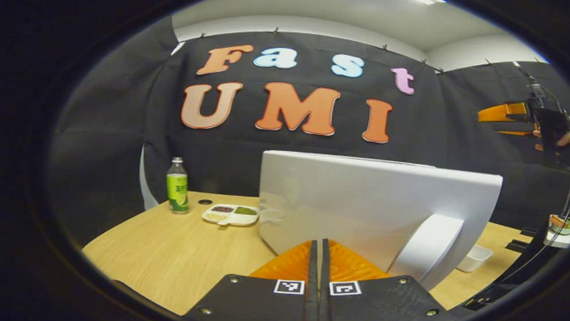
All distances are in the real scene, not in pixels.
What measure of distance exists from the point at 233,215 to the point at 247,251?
20.9cm

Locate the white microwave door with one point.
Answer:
[363,204]

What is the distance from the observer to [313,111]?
2.974 feet

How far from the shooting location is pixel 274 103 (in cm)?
89.4

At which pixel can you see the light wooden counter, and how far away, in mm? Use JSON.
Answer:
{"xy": [179, 253], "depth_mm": 298}

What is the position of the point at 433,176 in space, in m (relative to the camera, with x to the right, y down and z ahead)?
(0.103, 0.012, 0.098)

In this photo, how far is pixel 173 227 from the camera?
0.408m

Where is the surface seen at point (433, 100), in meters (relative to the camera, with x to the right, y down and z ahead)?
(1.050, -0.535, 0.945)

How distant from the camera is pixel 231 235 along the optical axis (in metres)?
0.431

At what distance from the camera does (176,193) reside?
49.5 cm

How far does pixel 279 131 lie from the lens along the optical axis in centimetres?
90.3

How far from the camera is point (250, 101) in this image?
0.890 meters

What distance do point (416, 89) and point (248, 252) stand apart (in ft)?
4.584

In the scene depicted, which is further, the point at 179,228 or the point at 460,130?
the point at 460,130

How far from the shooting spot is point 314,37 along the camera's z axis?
3.092 feet

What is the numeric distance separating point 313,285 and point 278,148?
850mm

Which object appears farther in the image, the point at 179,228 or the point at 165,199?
the point at 165,199

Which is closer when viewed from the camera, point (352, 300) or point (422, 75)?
point (352, 300)

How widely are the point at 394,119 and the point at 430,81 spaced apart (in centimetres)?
61.4
